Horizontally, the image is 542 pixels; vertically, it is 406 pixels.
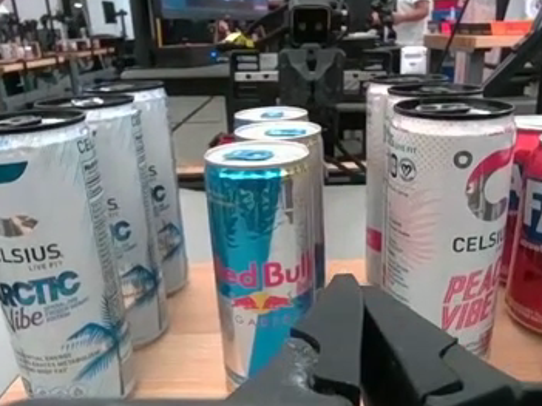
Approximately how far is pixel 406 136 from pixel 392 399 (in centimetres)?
16.5

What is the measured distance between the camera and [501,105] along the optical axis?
0.755ft

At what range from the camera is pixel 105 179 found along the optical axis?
29.4cm

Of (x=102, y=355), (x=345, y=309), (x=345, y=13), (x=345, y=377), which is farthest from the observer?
(x=345, y=13)

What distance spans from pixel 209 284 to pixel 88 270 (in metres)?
0.169

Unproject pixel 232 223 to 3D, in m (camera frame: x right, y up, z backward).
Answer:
(-0.018, -0.010, -0.243)

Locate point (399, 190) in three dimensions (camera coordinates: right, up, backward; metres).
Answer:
(0.061, 0.006, -0.235)

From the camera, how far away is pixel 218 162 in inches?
9.46

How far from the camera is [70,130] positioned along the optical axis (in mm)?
240

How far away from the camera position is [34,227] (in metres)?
0.233

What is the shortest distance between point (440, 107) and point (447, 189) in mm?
43

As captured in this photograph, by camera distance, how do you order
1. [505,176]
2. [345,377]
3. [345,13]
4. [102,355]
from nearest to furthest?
[345,377]
[505,176]
[102,355]
[345,13]

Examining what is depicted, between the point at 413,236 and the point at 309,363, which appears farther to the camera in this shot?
the point at 413,236

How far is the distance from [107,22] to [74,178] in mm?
4906

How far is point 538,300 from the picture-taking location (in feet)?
1.016

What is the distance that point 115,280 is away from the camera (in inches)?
10.90

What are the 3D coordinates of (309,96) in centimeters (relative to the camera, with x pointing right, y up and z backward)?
(4.1, 11.1, -52.5)

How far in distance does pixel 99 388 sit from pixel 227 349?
71 mm

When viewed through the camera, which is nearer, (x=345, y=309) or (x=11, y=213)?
(x=345, y=309)

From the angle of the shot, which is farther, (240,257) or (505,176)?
(240,257)

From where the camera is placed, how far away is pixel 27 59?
14.054 feet

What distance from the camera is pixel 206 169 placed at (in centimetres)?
24.5

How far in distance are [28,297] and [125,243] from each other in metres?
0.077
